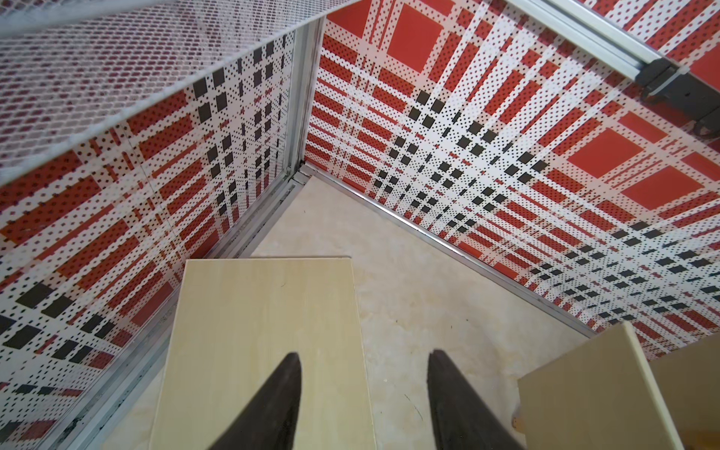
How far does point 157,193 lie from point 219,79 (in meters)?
0.153

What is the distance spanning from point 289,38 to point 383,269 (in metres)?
0.440

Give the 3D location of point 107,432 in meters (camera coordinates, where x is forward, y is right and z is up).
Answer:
(0.319, -0.325, -0.249)

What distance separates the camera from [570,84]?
0.371 meters

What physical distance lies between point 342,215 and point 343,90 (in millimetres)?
250

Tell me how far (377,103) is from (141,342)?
0.563 meters

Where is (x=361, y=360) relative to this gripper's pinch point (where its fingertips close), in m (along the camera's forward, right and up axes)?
(0.349, -0.004, -0.176)

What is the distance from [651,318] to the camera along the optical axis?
62.9 cm

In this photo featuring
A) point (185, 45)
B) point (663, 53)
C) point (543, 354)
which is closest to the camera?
point (185, 45)

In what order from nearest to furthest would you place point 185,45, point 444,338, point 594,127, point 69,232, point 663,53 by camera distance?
point 185,45
point 69,232
point 663,53
point 594,127
point 444,338

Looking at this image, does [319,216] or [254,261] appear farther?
[319,216]

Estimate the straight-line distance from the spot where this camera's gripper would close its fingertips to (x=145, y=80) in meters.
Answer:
0.168

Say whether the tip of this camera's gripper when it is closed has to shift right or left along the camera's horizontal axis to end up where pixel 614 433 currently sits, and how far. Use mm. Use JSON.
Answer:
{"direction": "right", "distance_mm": 245}

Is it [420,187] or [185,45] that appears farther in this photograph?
[420,187]

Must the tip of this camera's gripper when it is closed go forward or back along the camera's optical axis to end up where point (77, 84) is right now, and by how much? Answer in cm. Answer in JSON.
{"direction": "forward", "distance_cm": 1.9}

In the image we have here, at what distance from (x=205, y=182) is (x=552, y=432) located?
612 mm

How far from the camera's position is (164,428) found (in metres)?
0.330

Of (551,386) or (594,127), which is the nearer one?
(551,386)

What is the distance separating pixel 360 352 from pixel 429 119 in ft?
1.391

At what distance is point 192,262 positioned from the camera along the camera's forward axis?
438mm

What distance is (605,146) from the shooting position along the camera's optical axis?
1.350 feet

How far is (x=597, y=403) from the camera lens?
0.273m

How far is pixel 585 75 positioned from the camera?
14.09 inches

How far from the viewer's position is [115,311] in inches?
13.37

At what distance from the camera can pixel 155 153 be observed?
0.916ft

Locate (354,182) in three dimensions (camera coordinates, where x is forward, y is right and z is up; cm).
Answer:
(67.3, -2.4, 10.1)

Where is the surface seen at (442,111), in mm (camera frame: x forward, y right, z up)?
(467, 146, 192)
